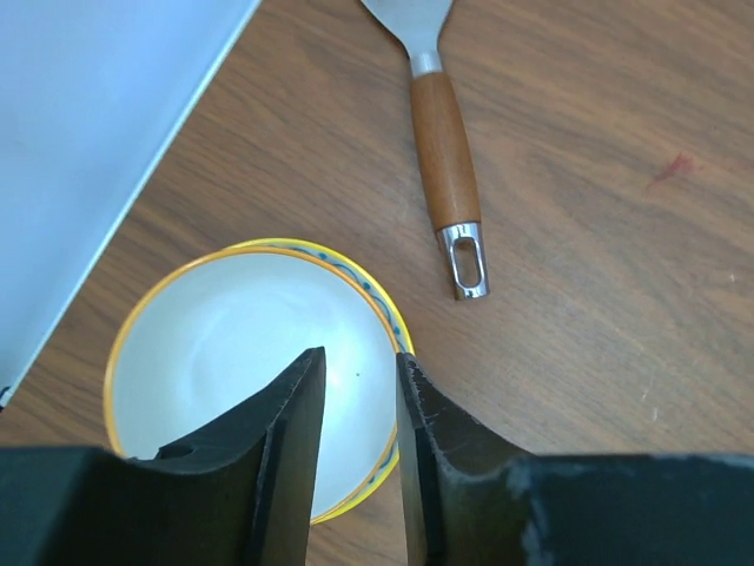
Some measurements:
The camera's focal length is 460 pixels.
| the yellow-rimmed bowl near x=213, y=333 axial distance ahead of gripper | 3.3 cm |
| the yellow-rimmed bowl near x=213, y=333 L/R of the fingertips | left |
